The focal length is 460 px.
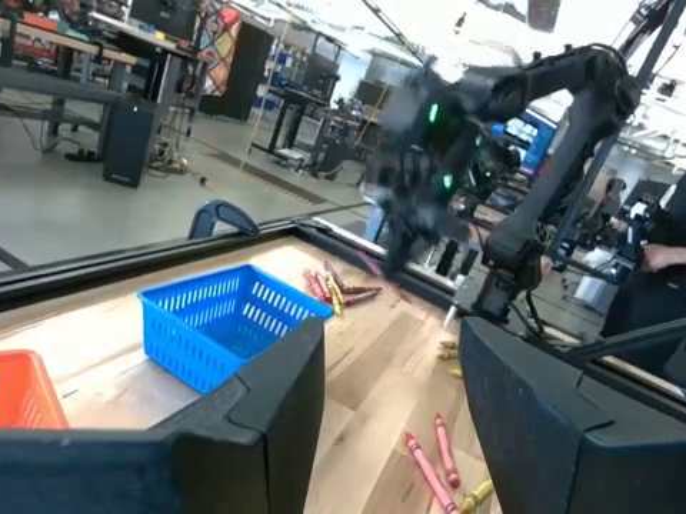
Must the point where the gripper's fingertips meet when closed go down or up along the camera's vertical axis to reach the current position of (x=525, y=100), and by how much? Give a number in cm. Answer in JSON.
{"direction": "up", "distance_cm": 20.0}

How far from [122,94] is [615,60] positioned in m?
3.59

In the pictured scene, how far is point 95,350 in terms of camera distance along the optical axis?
1.221ft

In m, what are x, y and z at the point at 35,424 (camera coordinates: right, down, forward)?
(-0.160, 0.087, 0.242)

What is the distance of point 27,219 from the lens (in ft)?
7.93

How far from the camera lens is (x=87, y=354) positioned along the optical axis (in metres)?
0.36

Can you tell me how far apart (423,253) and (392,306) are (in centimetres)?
15.6

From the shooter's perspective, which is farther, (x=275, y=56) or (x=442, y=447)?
(x=275, y=56)

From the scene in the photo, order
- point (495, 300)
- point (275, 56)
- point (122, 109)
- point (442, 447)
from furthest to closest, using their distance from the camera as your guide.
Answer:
point (275, 56) → point (122, 109) → point (495, 300) → point (442, 447)

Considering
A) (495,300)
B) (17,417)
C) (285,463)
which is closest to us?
(285,463)

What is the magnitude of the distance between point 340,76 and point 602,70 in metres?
4.56

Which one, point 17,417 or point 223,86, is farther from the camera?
point 223,86

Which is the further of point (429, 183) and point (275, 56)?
point (275, 56)

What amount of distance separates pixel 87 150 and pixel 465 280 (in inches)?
144.09

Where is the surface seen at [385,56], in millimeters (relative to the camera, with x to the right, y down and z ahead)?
(429, -2019, 4651)

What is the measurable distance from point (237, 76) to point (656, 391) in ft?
17.30

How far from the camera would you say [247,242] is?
69.8cm

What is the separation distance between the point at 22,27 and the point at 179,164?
63.40 inches

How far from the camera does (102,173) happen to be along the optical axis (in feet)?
11.49

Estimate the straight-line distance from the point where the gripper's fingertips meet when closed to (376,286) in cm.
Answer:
63.2

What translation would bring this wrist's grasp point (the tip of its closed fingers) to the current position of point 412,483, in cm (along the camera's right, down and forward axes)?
(4.1, 15.6, 24.7)

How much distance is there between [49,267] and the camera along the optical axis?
1.413 ft

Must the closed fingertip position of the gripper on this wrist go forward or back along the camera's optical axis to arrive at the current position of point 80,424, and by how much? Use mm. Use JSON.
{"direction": "forward", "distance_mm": 193}

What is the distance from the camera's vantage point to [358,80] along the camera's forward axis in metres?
4.80

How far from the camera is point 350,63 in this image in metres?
4.77

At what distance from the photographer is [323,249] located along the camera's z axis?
2.689 ft

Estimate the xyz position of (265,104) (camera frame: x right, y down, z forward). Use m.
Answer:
(-0.846, -1.666, 5.106)
